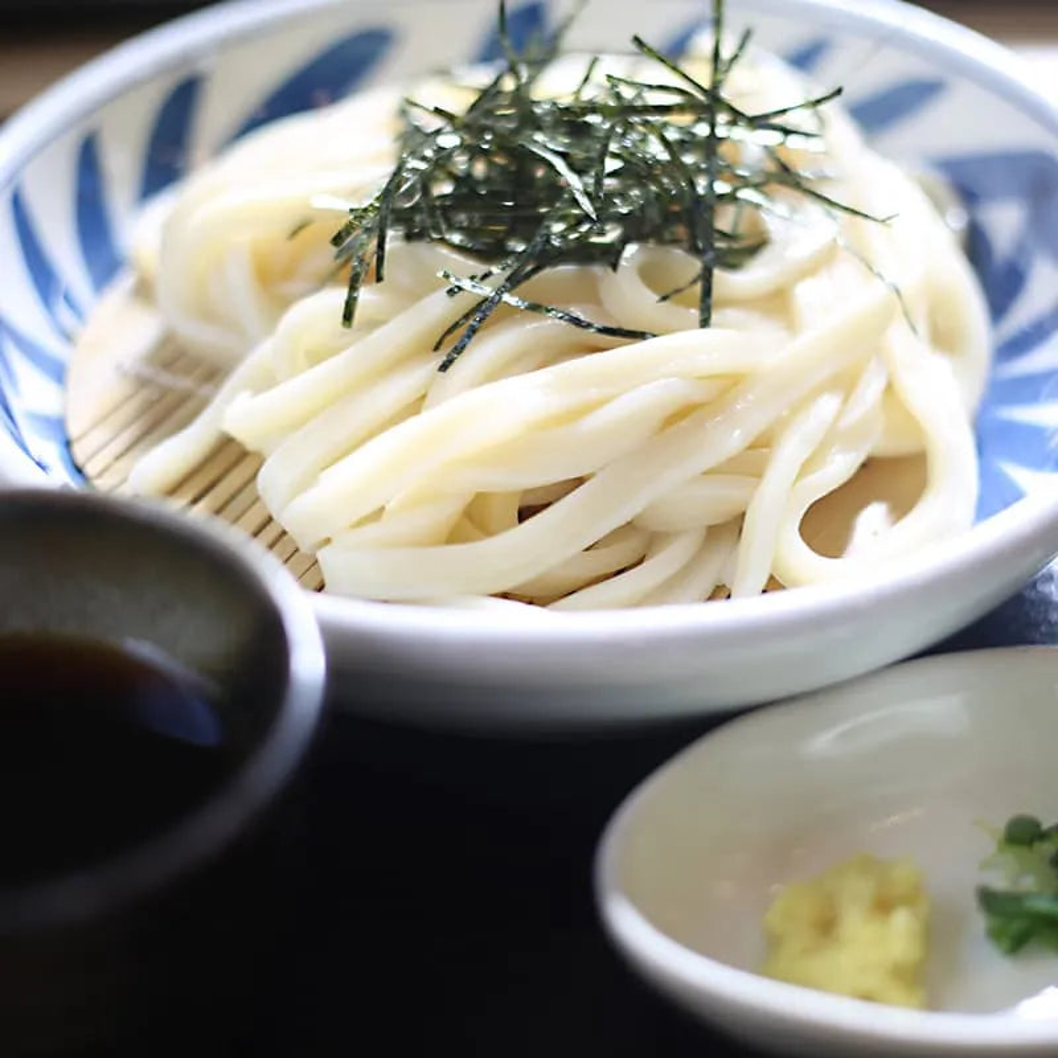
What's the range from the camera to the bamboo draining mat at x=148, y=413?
15.6 inches

